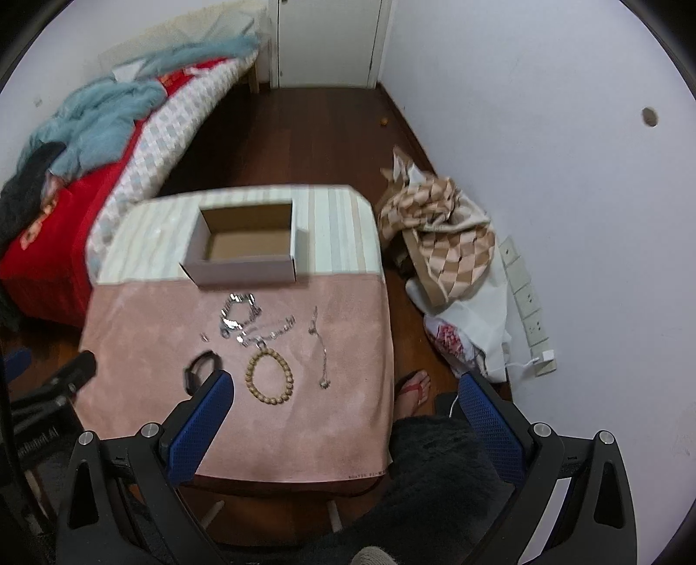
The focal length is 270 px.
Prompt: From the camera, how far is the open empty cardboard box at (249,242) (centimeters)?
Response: 45.2

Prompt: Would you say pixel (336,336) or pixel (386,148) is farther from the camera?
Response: pixel (386,148)

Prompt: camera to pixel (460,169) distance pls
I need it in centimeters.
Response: 95.9

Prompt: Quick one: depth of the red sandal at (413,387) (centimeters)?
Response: 72.9

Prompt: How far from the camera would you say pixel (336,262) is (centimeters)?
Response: 45.2

